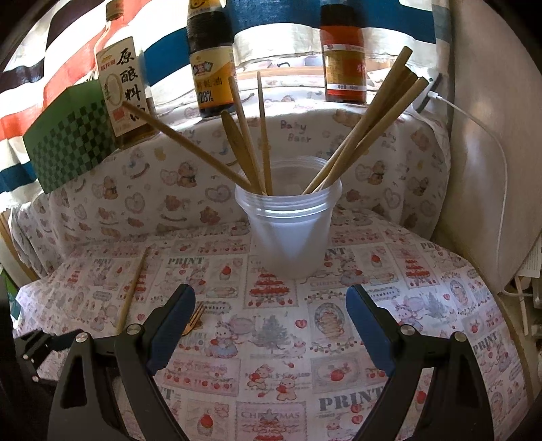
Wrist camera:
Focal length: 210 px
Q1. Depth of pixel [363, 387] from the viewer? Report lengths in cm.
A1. approx. 11.8 cm

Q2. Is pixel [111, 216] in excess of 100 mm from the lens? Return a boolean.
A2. true

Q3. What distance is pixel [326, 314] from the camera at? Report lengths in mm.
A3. approx. 180 mm

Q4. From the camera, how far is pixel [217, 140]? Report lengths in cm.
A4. approx. 22.8 cm

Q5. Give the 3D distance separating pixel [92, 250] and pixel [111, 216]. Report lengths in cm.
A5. approx. 10.6 cm

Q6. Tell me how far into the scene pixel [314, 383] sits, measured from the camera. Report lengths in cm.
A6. approx. 13.0 cm

